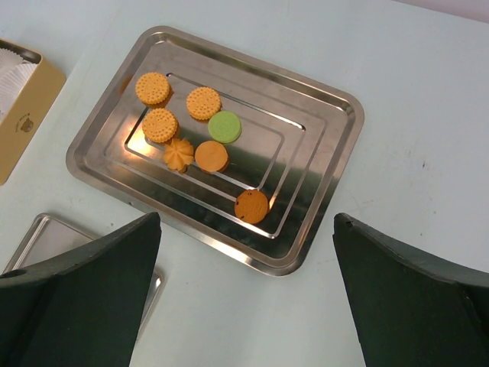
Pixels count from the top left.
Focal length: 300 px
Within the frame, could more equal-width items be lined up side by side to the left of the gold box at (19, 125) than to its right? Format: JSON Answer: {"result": "no"}
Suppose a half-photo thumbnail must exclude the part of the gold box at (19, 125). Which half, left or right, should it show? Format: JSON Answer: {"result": "right"}
